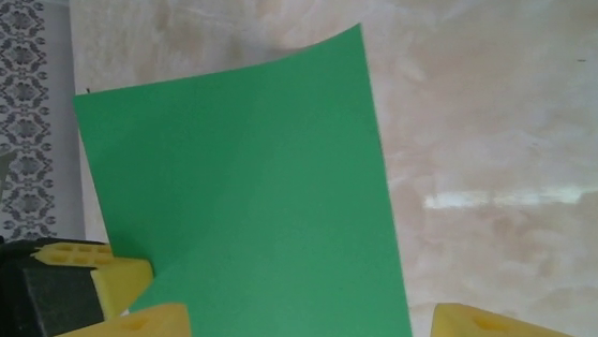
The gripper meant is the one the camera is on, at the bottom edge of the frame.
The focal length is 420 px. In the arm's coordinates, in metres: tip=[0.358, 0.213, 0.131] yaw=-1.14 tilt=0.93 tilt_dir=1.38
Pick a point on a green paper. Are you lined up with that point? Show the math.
Green paper: pixel (240, 177)
Going straight down, the gripper lands at: (523, 254)
Offset right in the image ≈ -0.142 m
Offset up in the image ≈ 0.032 m
Image right, in the arm's axes = (cos(yaw), sin(yaw)) = (cos(-1.14), sin(-1.14)) = (0.418, -0.909)
Image up, in the arm's axes = (-sin(yaw), cos(yaw)) = (0.909, 0.418)
Move = offset right × image right + offset up × image up = -0.142 × (0.418, -0.909) + 0.032 × (0.909, 0.418) = (-0.030, 0.142) m
Target = tip + move = (0.358, 0.213) + (-0.030, 0.142) = (0.328, 0.355) m
Distance to move = √((-0.030)² + 0.142²) = 0.145 m
Lined up (within 0.02 m)? 0.145 ≥ 0.02, so no
